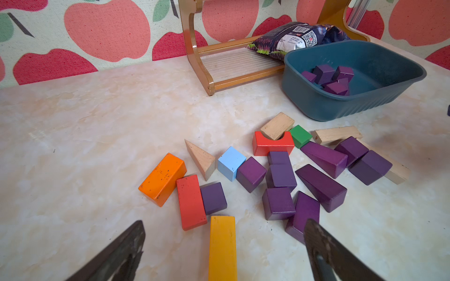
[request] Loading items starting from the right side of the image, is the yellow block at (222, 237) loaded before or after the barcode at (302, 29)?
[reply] After.
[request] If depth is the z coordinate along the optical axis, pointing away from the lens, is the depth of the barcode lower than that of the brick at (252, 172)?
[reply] No.
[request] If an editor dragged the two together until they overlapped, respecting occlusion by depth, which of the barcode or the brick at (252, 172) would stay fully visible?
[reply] The brick.
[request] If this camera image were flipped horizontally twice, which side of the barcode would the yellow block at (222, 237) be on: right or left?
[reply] Left.
